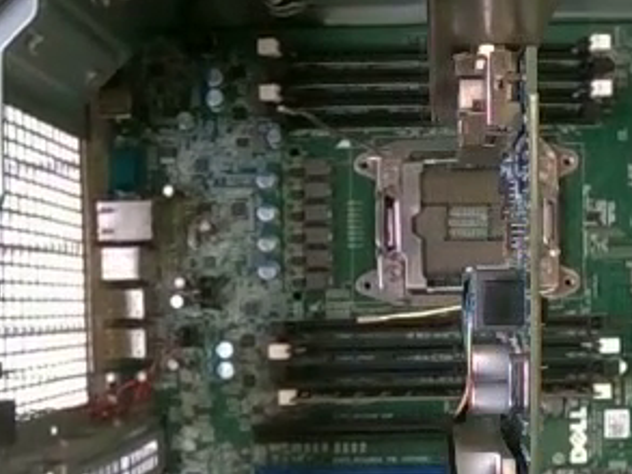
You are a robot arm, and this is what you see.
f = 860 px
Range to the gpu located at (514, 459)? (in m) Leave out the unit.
0.144
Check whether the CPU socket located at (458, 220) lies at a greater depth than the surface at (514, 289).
yes
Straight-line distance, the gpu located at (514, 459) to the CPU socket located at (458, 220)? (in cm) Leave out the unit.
25.0
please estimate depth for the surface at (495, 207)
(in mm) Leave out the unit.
388
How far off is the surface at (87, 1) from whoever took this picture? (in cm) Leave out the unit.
31.9
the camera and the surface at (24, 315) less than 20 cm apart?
no
